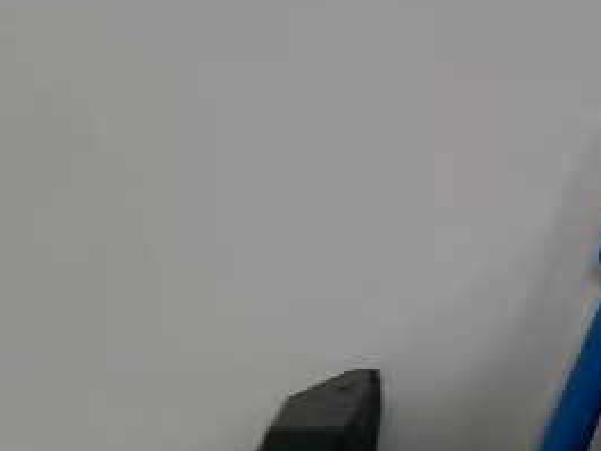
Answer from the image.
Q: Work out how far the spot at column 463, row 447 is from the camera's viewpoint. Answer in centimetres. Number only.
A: 9.7
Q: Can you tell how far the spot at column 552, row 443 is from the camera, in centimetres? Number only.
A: 8.8
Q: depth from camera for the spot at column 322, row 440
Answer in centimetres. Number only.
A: 7.4
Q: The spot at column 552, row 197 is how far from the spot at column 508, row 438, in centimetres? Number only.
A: 4.0
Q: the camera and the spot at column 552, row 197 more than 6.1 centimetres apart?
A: Yes
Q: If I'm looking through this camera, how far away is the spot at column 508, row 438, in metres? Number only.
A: 0.098
